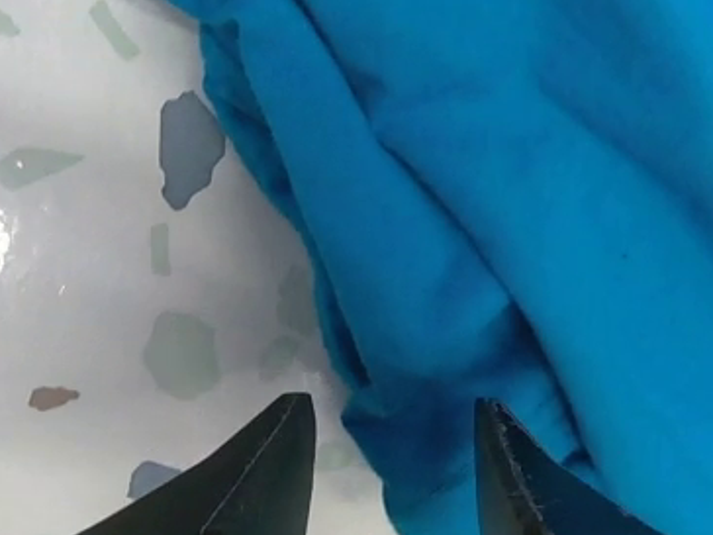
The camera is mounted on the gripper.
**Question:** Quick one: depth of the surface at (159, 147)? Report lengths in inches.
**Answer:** 5.8 inches

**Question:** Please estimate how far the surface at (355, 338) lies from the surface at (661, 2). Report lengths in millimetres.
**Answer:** 80 millimetres

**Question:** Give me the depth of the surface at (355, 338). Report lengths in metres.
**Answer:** 0.142 metres

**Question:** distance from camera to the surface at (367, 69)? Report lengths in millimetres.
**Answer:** 129 millimetres

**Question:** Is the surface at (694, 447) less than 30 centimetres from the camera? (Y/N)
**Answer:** Y

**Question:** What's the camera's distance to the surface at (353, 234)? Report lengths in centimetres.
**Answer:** 13.4 centimetres

